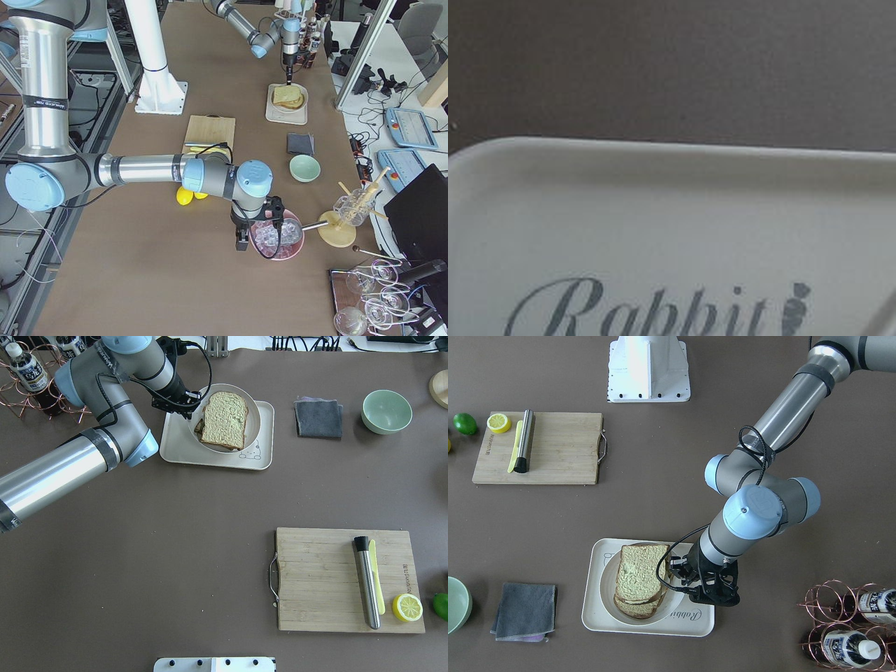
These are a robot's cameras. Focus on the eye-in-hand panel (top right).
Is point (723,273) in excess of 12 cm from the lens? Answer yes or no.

yes

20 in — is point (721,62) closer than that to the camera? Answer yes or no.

yes

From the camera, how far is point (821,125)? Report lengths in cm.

25.3 cm

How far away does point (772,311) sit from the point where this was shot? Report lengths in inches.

9.3 in

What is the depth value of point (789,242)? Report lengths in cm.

24.1 cm

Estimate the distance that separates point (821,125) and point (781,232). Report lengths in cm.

3.8 cm

